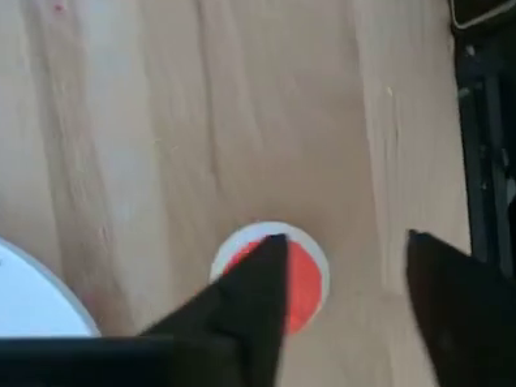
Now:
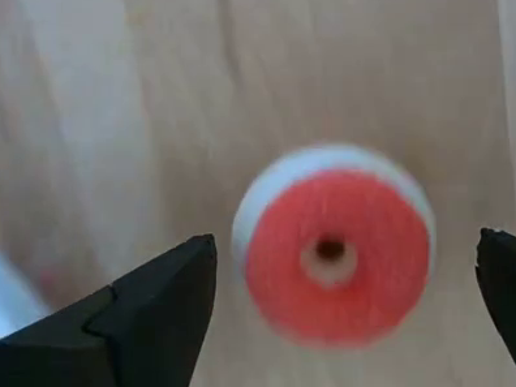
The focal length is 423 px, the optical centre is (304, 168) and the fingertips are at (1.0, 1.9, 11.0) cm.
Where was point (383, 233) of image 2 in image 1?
[295, 273]
